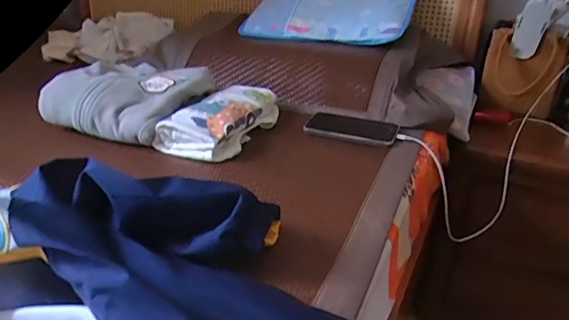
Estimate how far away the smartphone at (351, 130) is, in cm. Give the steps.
Opposite edges: (306, 122), (396, 136)
True size parallel to the image plane ≈ 16.5 cm
Apparent size = sqrt((396 - 306)^2 + (136 - 122)^2) = 91 px
Focal length ≈ 450 px
Depth = focal length * true size / apparent size = 450 * 16.5 / 91 = 81.6 cm
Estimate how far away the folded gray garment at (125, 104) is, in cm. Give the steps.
Opposite edges: (48, 81), (212, 90)
True size parallel to the image plane ≈ 29.9 cm
Apparent size = sqrt((212 - 48)^2 + (90 - 81)^2) = 164 px
Depth = focal length * true size / apparent size = 450 * 29.9 / 164 = 82.0 cm
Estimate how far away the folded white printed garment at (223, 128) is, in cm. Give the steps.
Opposite edges: (156, 150), (274, 93)
True size parallel to the image plane ≈ 23.1 cm
Apparent size = sqrt((274 - 156)^2 + (150 - 93)^2) = 131 px
Depth = focal length * true size / apparent size = 450 * 23.1 / 131 = 79.4 cm
